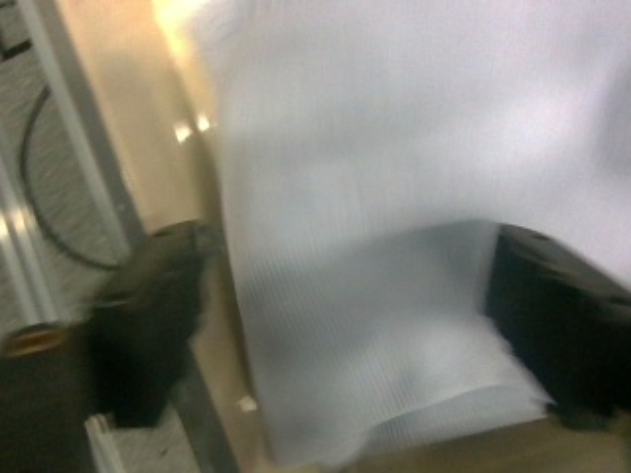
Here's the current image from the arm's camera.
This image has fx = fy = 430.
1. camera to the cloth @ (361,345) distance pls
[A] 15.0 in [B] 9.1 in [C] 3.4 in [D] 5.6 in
D
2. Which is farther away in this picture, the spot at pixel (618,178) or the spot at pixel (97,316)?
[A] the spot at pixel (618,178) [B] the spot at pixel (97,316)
A
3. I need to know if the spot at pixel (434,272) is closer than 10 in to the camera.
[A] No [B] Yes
B
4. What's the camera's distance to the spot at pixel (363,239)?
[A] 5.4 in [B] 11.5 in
A
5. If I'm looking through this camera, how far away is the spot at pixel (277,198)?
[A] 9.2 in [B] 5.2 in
B
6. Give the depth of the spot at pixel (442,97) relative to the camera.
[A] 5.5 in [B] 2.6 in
A
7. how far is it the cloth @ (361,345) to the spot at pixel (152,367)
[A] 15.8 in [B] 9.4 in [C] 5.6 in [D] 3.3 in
D
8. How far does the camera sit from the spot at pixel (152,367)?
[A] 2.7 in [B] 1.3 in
A
